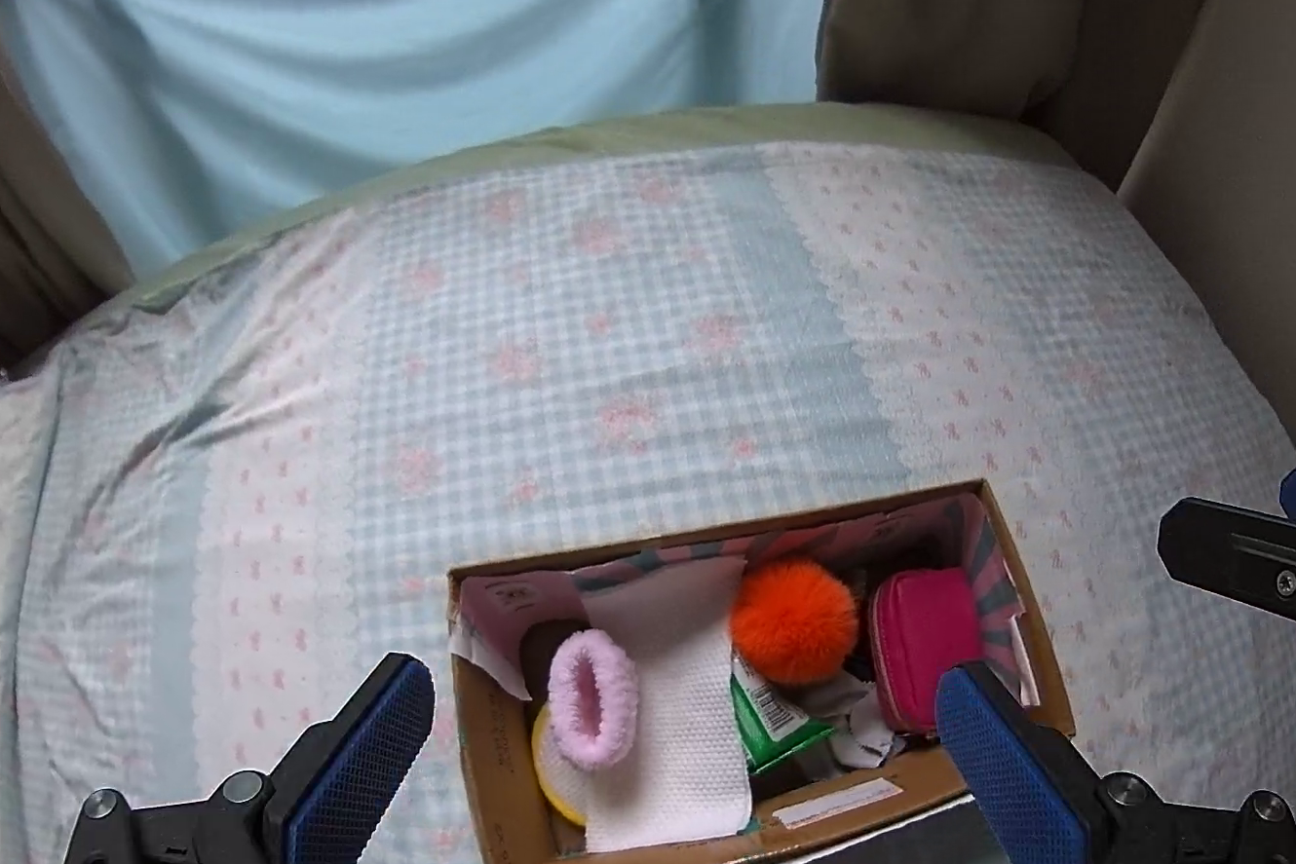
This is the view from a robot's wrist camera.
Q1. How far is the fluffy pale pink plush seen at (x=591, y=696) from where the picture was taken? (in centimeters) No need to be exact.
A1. Maybe 31 cm.

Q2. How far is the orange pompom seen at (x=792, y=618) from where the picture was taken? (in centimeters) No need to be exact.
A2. Maybe 31 cm.

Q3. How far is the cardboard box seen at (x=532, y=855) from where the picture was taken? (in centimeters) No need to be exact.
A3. Maybe 27 cm.

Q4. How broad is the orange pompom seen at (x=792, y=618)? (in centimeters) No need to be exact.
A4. Probably around 7 cm.

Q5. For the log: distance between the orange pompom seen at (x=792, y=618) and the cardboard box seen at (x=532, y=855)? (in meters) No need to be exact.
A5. Approximately 0.19 m.

